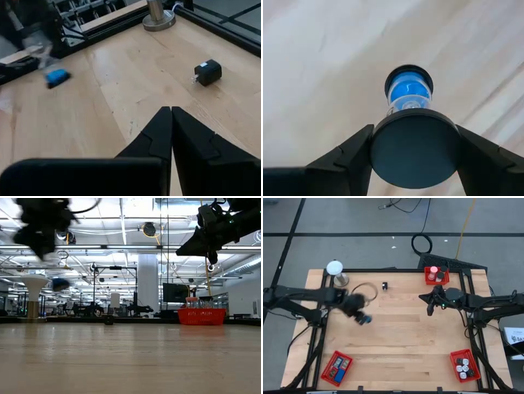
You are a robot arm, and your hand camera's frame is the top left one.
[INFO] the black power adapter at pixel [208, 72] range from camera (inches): 14.8
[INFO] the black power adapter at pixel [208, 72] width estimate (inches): 2.1
